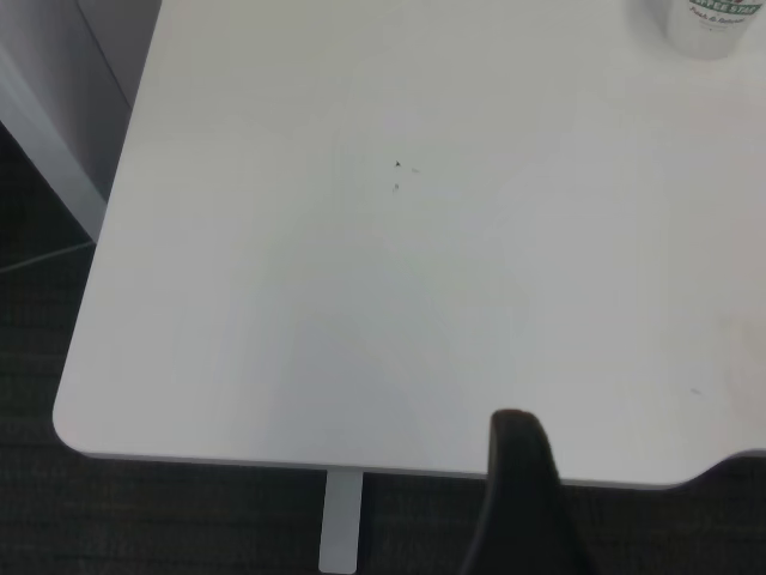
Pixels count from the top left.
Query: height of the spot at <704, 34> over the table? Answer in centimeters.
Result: 2.4 cm.
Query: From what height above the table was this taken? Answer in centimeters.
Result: 47.1 cm.
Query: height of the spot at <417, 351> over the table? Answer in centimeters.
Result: 0.0 cm.
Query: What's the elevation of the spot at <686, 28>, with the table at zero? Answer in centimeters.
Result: 1.8 cm.
